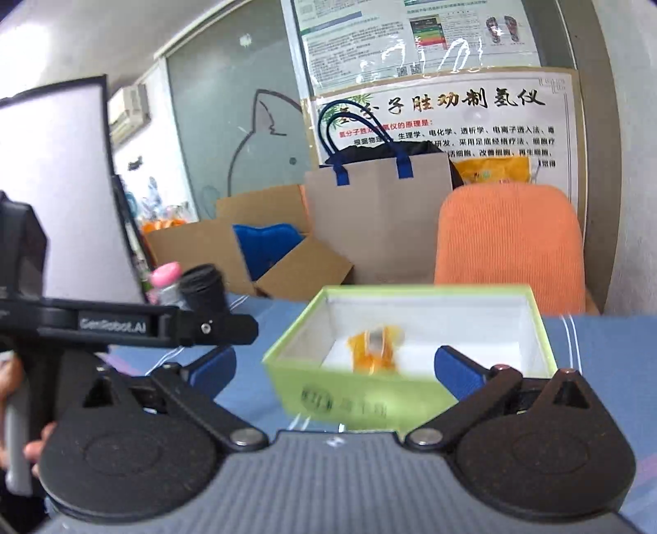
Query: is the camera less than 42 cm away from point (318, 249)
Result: nope
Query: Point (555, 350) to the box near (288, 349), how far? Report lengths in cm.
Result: 34.3 cm
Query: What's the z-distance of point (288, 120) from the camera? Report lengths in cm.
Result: 111.7 cm
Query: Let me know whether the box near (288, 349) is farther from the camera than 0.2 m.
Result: yep
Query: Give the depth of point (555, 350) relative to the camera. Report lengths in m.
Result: 0.318 m
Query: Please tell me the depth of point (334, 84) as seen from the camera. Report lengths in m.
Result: 0.943 m
